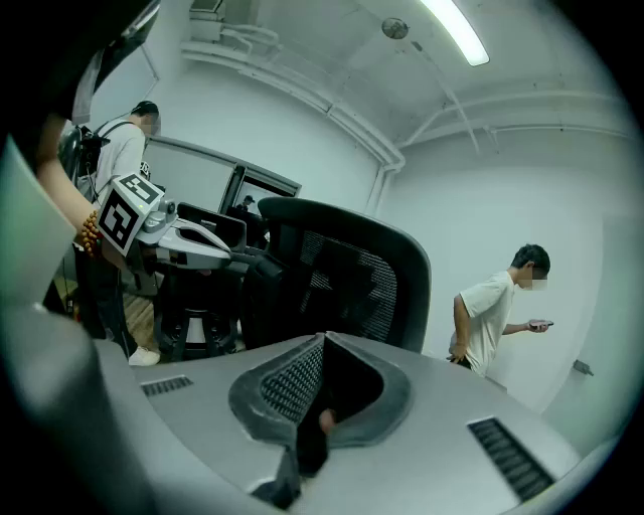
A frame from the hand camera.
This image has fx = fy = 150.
Report the depth value at pixel column 383, row 171. I need it in m. Just the number.

2.63

Please report the distance between the lens and pixel column 280, row 119. I need it in m. Just the number.

1.88

How far is pixel column 308, row 135 from where the picture was taken (m)? Just the number.

2.13

